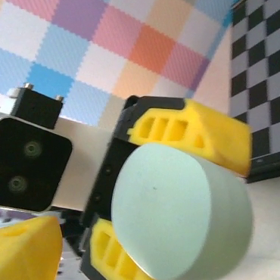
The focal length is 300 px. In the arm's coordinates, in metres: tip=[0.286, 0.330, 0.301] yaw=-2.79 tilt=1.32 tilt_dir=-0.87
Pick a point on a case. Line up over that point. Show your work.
Case: at (184, 213)
Spot straight below the gripper: (173, 231)
Error right in the picture ≈ 0.009 m
Error up in the picture ≈ 0.003 m
Picture right, in the arm's axes = (cos(yaw), sin(yaw)) = (cos(-2.79), sin(-2.79)) = (-0.939, -0.344)
Picture up, in the arm's axes = (-sin(yaw), cos(yaw)) = (0.344, -0.939)
Move = error right × picture right + error up × picture up = 0.009 × (-0.939, -0.344) + 0.003 × (0.344, -0.939) = (-0.007, -0.006) m
New position = tip + move = (0.286, 0.330) + (-0.007, -0.006) = (0.279, 0.324) m
Length of the move = √((-0.007)² + (-0.006)²) = 0.009 m
Lined up already (within 0.02 m)? 0.009 < 0.02, so yes
